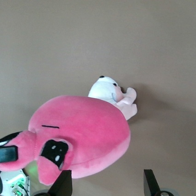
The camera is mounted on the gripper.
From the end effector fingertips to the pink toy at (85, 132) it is 10.9 centimetres.
